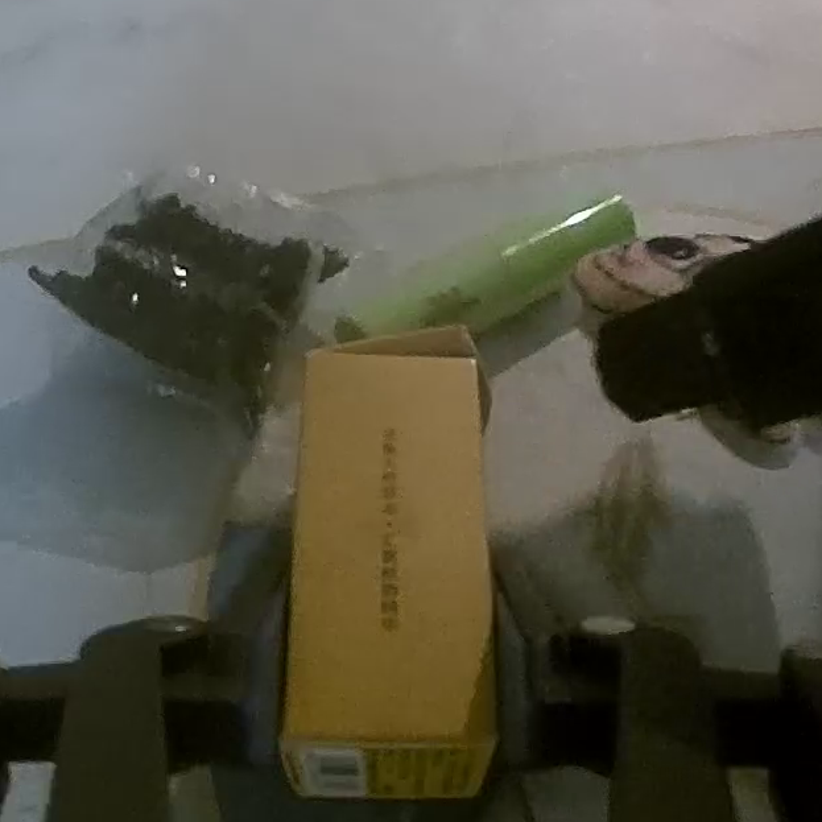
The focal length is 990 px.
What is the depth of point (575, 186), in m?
0.254
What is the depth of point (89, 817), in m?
0.066
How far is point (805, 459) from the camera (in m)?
0.207
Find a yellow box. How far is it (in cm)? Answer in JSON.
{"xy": [392, 706], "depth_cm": 11.7}
